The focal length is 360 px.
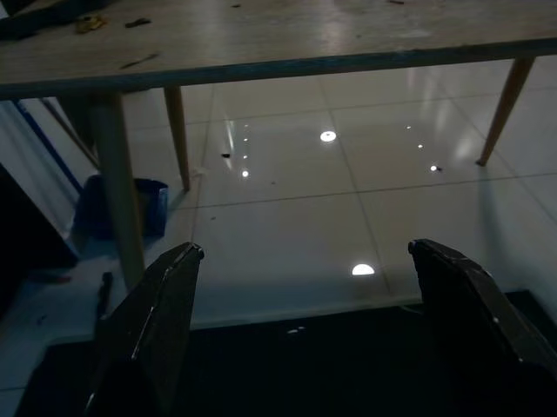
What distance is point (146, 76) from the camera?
0.35 m

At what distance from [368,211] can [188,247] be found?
3.696ft

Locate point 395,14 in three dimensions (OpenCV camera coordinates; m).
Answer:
(0.126, -0.216, 0.397)

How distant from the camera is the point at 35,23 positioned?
462mm

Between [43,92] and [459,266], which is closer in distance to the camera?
[459,266]

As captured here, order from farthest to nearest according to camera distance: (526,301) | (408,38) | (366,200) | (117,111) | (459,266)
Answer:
(366,200) → (526,301) → (117,111) → (408,38) → (459,266)

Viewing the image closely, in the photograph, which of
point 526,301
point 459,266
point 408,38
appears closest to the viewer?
point 459,266

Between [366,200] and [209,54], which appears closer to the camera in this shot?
[209,54]

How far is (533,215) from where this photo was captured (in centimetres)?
112.8

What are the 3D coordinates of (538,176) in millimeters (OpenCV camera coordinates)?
(892, -109, 1244)

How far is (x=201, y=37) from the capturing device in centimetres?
39.4

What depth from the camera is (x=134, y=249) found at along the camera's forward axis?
0.66 meters

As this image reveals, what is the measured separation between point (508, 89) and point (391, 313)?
0.73 metres

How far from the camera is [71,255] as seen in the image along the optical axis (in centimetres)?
109.7

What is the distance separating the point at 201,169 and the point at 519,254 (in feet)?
3.62

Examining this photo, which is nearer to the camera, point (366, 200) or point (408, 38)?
point (408, 38)

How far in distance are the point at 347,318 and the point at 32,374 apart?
2.604 ft

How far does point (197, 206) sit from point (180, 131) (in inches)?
11.21

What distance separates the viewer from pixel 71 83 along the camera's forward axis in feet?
1.15

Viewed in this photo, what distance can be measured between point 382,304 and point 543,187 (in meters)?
0.75

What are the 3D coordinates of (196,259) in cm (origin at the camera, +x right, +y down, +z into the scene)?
(-2.5, 1.5, 10.4)

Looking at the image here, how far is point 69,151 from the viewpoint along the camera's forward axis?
1112mm

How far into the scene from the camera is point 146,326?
2.76 inches
